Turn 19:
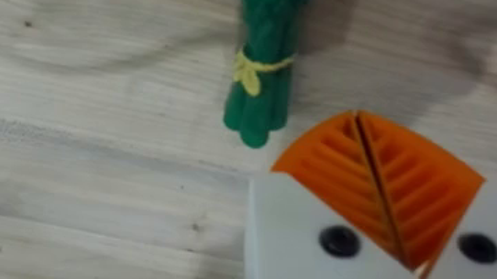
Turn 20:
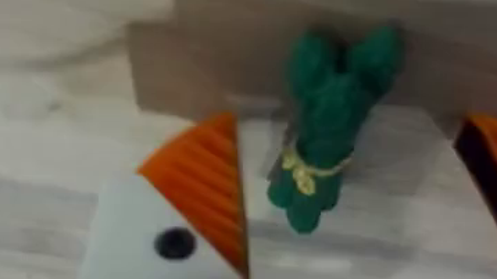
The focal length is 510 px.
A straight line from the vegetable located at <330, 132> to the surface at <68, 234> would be 6.3 inches long.
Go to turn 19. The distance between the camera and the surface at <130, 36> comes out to 8.5 inches.
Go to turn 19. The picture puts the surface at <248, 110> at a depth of 8.5 inches.
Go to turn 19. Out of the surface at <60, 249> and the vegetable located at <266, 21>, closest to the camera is the vegetable located at <266, 21>.
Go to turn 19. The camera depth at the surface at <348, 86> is 9.1 inches.
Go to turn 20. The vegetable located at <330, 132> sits 7.0 inches from the camera.
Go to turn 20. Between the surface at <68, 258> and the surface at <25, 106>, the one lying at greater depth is the surface at <68, 258>.
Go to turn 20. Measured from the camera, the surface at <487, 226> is 9.3 inches away.
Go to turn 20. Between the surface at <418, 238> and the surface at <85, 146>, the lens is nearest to the surface at <85, 146>.
